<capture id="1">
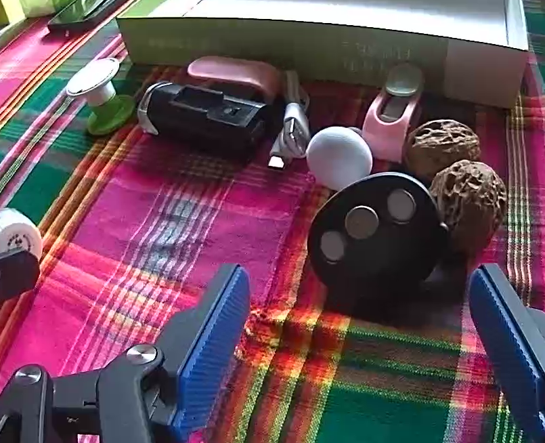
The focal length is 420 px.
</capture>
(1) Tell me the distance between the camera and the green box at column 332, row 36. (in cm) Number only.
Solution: 18.4
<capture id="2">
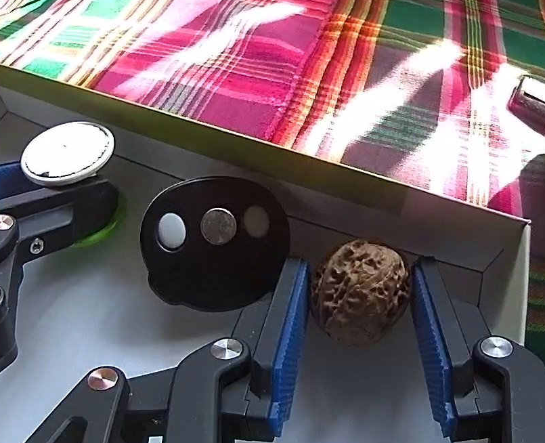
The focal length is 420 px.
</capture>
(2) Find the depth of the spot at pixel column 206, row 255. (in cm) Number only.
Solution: 12.0
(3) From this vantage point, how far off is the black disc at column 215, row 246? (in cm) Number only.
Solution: 12.1
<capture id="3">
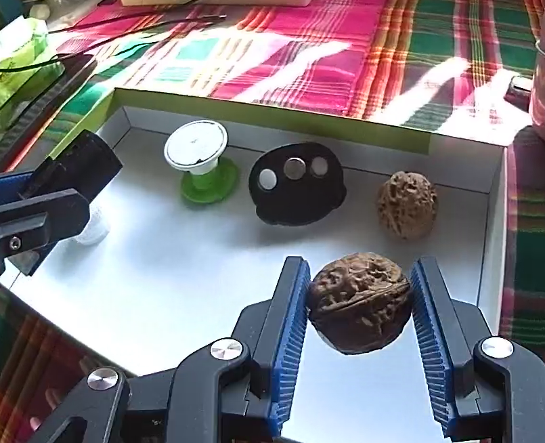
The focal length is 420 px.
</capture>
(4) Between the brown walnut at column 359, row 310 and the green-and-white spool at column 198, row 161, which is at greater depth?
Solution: green-and-white spool
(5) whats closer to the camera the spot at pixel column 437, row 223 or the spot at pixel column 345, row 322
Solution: spot at pixel column 345, row 322
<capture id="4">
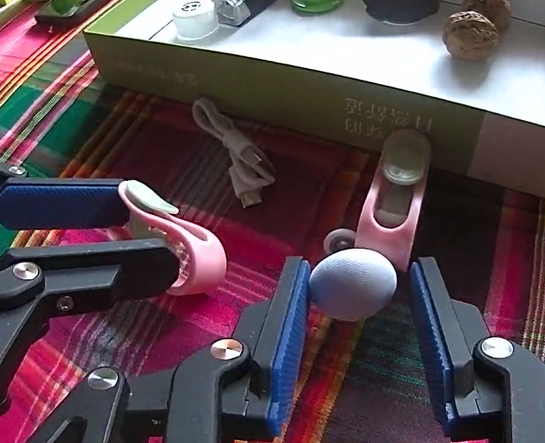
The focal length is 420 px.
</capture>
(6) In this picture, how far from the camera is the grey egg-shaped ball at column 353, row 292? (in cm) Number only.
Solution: 11.0
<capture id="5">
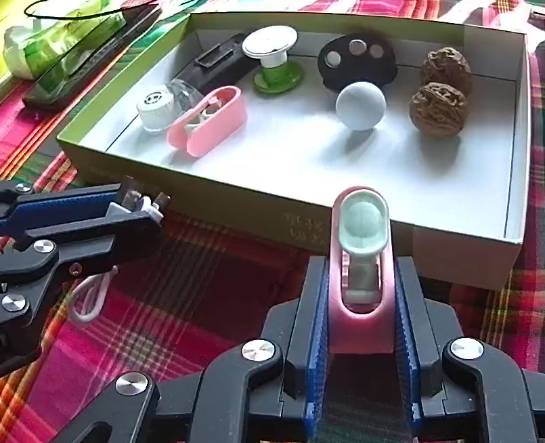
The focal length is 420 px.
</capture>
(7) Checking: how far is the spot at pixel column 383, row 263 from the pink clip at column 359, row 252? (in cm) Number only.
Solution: 0.7
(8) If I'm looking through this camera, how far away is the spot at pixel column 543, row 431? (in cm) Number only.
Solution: 6.1
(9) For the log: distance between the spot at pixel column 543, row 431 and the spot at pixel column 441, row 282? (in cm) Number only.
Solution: 9.7
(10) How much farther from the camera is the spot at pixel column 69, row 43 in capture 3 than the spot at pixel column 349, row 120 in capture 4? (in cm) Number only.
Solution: 25.5
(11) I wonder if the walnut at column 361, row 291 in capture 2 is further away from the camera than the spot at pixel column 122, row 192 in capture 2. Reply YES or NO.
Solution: NO
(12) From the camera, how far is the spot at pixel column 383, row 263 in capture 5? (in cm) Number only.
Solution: 10.9
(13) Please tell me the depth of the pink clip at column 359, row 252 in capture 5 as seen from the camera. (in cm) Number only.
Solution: 11.1
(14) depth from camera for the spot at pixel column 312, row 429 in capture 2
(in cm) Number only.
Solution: 11.1
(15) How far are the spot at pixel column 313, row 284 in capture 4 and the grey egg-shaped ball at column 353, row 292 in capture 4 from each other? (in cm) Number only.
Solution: 1.1
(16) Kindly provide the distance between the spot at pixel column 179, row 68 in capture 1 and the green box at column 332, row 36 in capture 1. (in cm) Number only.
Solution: 10.5
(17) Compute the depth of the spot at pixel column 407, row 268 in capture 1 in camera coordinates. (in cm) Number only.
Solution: 12.5
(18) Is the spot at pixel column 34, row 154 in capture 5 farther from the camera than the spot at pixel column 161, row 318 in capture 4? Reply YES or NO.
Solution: YES
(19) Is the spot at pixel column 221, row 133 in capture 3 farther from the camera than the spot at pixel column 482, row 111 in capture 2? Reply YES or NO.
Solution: YES
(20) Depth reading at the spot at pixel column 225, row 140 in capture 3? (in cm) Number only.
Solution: 20.6
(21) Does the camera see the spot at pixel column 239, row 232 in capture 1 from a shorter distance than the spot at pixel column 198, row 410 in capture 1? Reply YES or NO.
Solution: NO
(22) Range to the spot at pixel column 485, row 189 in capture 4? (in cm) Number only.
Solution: 14.5
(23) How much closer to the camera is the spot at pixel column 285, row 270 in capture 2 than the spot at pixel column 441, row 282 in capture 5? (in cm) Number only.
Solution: 4.3
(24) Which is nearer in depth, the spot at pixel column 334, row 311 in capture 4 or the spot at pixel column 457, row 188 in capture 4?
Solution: spot at pixel column 334, row 311 in capture 4
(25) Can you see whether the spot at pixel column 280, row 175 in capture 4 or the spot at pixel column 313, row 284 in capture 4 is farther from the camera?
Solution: spot at pixel column 280, row 175 in capture 4
